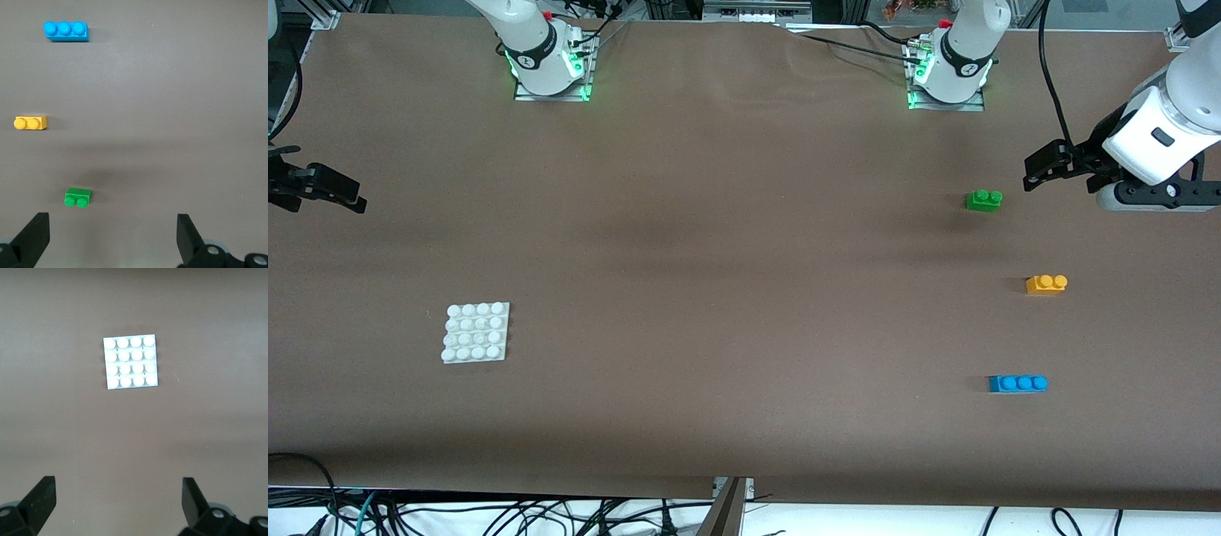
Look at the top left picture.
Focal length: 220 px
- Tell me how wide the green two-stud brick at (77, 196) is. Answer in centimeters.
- Approx. 6.6 centimeters.
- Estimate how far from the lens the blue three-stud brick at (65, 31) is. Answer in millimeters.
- Approx. 477 millimeters.
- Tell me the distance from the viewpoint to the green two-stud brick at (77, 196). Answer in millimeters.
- Approx. 561 millimeters.
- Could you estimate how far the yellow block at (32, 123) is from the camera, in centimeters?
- Approx. 51.5 centimeters.
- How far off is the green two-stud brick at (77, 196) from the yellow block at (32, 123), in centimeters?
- Approx. 21.6 centimeters.
